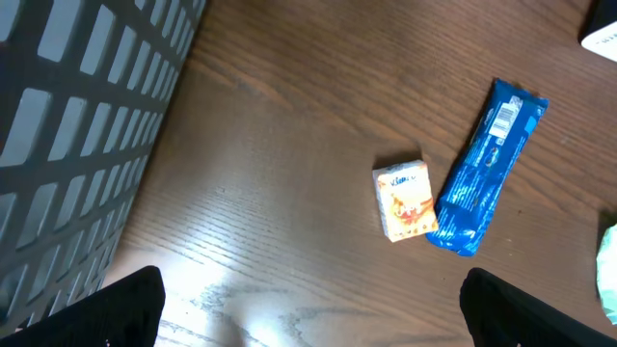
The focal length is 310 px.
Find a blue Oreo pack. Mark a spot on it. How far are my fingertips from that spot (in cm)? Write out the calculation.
Where the fingertips would meet: at (307, 285), depth ≈ 9.5 cm
Blue Oreo pack: at (515, 110), depth ≈ 31.9 cm
Forward = object depth − fingertip depth = 31.9 − 9.5 = 22.4 cm
Right of the fingertips ≈ 21.1 cm
Down from the fingertips ≈ -10.0 cm
Distance = √(forward² + right² + down²) = √(22.4² + 21.1² + (-10.0)²) = 32.4 cm
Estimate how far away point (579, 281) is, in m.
0.39
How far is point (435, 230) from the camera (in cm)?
32.5
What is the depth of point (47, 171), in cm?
11.8
